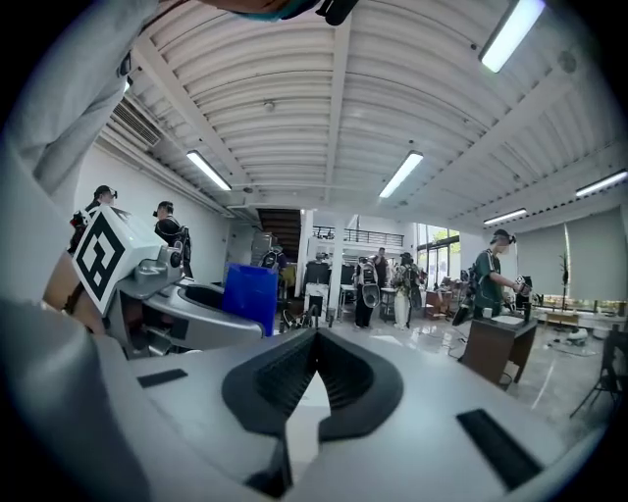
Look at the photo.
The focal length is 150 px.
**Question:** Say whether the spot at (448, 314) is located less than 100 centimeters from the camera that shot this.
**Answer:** No

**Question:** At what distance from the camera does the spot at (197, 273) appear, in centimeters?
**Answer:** 325.3 centimeters.

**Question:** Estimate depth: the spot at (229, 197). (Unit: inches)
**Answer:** It's about 134.4 inches away.

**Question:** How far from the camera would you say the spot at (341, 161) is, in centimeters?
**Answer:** 213.0 centimeters from the camera.

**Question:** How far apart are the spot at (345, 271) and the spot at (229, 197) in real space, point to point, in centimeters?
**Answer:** approx 358.0 centimeters

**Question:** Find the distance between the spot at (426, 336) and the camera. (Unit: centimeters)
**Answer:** Its depth is about 224.3 centimeters.

